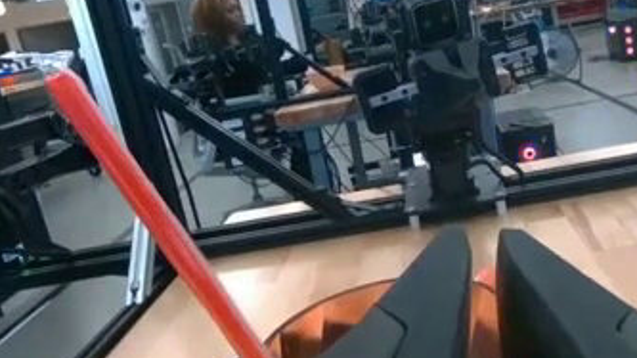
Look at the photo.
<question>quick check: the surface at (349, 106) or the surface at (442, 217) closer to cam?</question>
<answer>the surface at (442, 217)</answer>
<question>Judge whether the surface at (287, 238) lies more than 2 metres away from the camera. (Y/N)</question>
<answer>N</answer>
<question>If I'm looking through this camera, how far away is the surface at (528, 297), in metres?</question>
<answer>0.081 metres</answer>
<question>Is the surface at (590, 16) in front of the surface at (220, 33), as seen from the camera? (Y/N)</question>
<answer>N</answer>
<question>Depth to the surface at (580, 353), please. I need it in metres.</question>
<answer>0.062 metres</answer>
